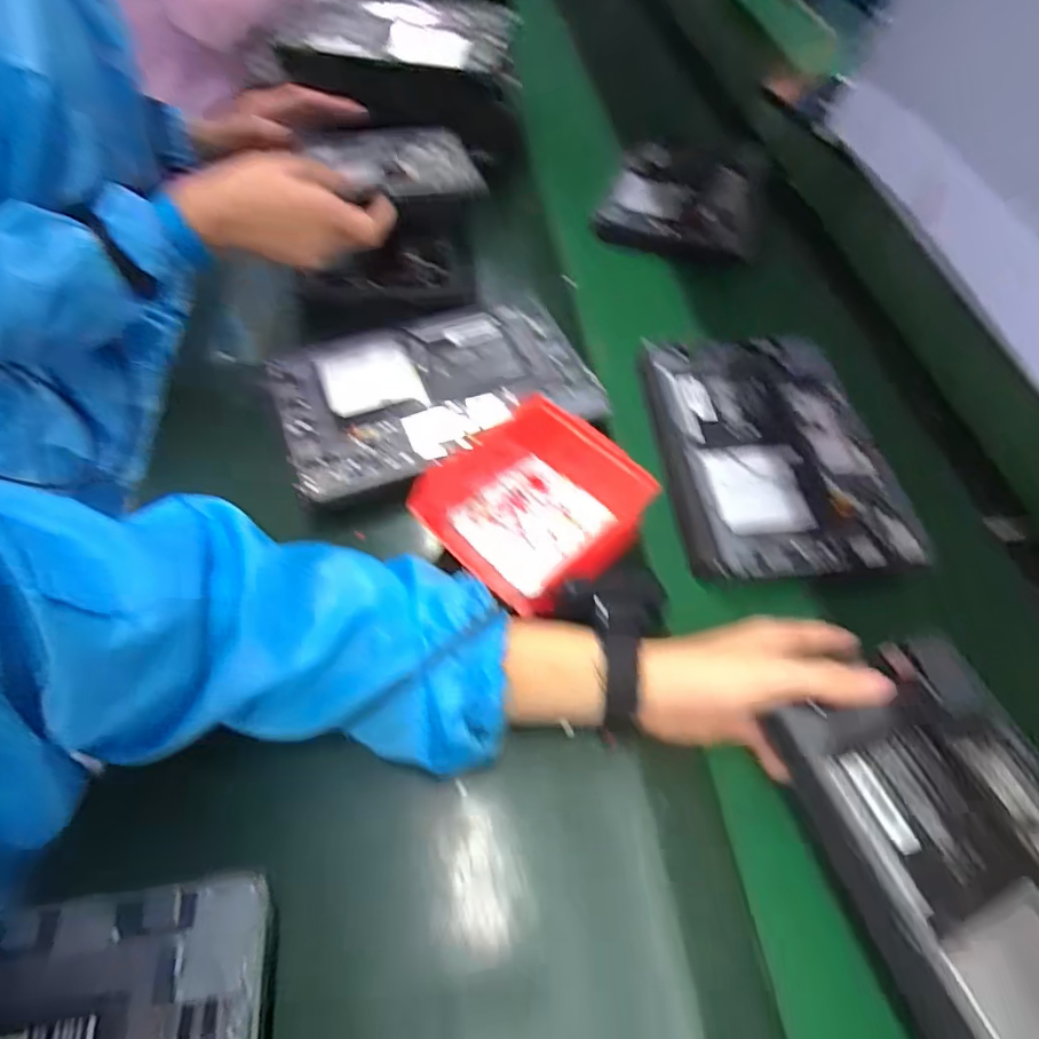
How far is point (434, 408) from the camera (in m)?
0.548
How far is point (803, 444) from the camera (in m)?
0.540
